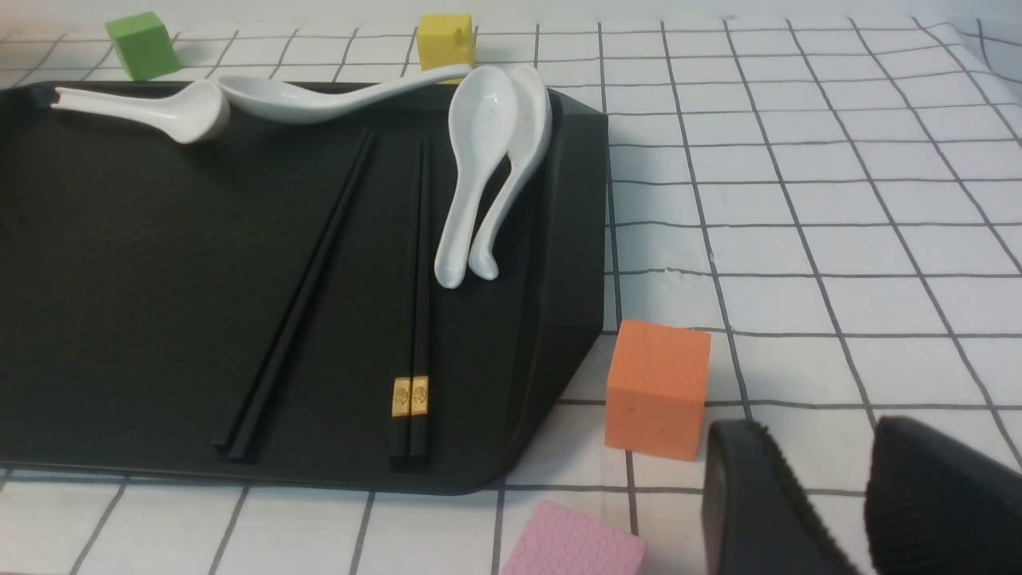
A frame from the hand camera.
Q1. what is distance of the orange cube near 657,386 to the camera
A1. roughly 25 centimeters

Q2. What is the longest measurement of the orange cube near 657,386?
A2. roughly 5 centimeters

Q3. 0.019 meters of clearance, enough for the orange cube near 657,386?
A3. no

